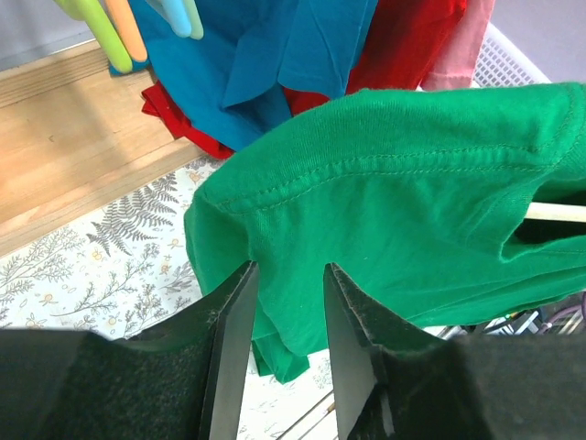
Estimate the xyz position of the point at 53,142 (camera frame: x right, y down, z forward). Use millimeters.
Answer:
(-373, -127, 543)

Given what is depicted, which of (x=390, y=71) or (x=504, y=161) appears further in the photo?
(x=390, y=71)

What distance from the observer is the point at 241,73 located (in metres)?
0.512

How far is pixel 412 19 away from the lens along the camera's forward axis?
1.100 ft

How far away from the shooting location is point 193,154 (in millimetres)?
564

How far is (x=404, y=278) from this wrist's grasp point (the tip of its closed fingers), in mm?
124

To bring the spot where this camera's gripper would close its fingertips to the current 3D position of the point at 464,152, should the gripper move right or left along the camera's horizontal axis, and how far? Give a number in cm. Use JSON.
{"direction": "right", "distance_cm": 6.3}

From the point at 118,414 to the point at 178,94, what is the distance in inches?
23.10

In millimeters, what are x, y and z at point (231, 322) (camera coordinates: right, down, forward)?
(-16, 24, 88)

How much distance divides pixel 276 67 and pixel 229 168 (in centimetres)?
37.3

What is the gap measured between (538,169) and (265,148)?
0.320 feet

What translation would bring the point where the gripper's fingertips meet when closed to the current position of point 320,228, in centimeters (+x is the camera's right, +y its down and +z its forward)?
(1.5, -1.7, 0.9)

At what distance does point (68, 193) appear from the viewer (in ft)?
1.561

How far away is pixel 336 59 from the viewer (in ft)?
1.141

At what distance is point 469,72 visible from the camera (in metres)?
0.395

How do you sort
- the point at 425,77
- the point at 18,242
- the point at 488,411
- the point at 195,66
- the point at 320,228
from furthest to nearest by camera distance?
1. the point at 195,66
2. the point at 18,242
3. the point at 425,77
4. the point at 320,228
5. the point at 488,411

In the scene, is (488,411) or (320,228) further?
(320,228)

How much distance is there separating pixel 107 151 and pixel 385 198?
1.759 feet

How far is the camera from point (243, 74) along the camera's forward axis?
0.510m

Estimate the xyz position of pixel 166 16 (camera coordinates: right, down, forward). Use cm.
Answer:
(-7.1, -11.4, 19.3)

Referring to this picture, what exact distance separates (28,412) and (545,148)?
149 mm

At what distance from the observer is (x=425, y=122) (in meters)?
0.117

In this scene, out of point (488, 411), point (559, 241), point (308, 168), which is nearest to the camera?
point (488, 411)

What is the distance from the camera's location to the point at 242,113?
558mm

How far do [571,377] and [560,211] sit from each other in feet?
0.694

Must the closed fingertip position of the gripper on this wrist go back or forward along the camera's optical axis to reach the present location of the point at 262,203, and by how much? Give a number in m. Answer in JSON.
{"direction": "back", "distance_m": 0.018}

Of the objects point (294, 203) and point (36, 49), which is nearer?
point (294, 203)
